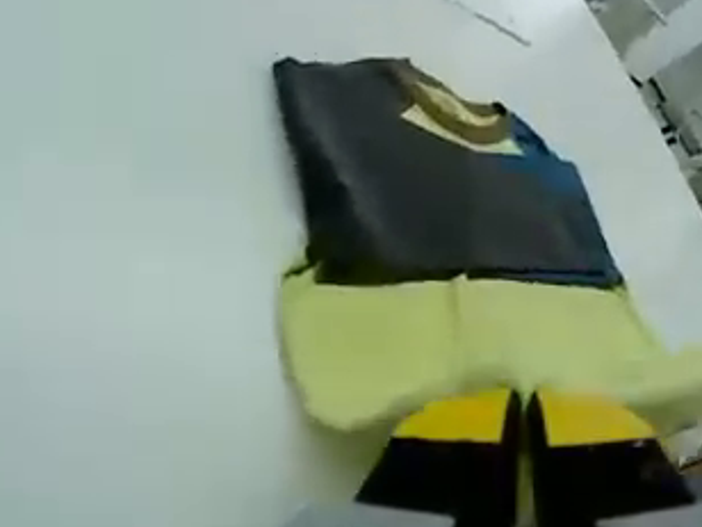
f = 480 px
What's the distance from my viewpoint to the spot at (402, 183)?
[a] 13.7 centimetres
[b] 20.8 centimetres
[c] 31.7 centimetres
c
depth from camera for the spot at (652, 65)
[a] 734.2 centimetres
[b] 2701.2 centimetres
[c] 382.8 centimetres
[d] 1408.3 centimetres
c
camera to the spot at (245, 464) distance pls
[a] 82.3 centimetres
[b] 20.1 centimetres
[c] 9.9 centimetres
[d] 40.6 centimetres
b
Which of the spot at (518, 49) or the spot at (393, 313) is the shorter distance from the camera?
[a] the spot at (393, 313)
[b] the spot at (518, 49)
a
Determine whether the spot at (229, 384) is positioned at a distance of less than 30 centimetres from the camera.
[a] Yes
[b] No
a
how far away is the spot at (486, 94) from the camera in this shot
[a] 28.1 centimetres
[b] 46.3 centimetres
b
